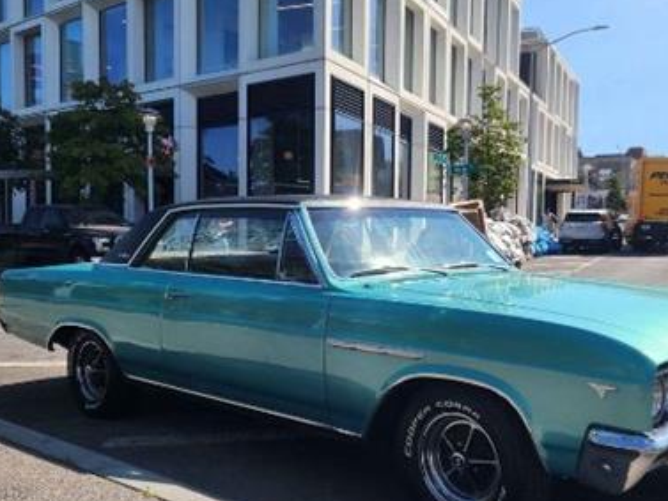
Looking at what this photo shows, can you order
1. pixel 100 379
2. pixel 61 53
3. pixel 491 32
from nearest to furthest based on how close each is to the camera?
pixel 100 379 < pixel 61 53 < pixel 491 32

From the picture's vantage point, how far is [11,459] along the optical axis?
438cm

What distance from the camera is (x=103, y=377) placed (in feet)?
17.1

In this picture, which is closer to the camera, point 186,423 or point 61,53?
point 186,423

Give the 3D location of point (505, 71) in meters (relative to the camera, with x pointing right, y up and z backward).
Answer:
(9.37, 9.74, -39.09)

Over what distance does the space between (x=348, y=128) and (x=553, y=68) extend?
39830 mm

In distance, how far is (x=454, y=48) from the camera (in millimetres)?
31588

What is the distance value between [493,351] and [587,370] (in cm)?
42

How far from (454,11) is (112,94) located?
1625cm

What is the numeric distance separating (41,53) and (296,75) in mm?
14450

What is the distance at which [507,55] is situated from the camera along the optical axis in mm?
39695

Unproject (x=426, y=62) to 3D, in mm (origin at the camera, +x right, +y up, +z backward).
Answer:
(3465, 7032, -27132)

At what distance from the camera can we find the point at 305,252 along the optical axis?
13.1ft

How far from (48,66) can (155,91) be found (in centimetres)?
704

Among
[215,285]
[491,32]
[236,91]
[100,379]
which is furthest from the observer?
[491,32]

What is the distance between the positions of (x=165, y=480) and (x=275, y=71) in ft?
60.4

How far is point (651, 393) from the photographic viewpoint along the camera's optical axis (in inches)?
103

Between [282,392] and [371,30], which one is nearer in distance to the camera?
[282,392]

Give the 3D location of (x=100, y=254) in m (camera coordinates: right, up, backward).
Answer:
(-5.06, -0.09, -16.19)

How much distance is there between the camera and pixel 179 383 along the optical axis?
4.63 metres

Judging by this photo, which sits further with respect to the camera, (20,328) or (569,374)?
(20,328)

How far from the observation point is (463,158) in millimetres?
28893

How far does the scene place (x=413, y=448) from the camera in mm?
3397
